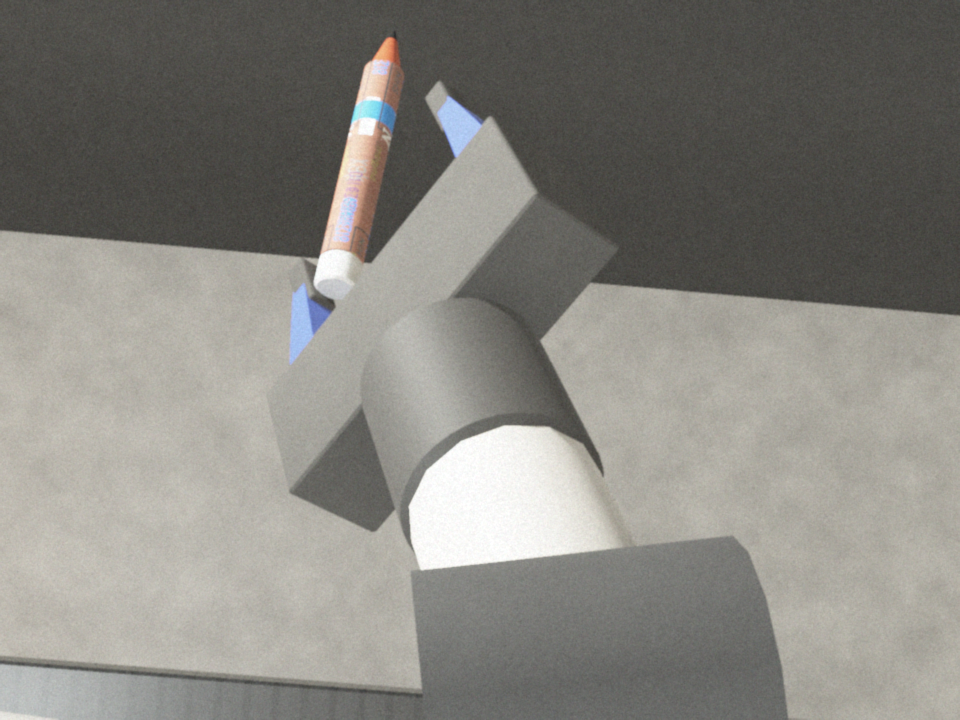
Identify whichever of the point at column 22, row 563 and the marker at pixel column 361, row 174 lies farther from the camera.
The point at column 22, row 563

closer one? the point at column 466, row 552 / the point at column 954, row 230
The point at column 466, row 552

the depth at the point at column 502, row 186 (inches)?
Roughly 17.1 inches

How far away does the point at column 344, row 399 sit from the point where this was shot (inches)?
Roughly 17.8 inches

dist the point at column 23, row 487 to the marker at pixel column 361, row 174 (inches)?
Roughly 44.3 inches

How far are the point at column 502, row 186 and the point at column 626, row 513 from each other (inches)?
Roughly 46.6 inches

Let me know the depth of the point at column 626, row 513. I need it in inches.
Roughly 62.7 inches

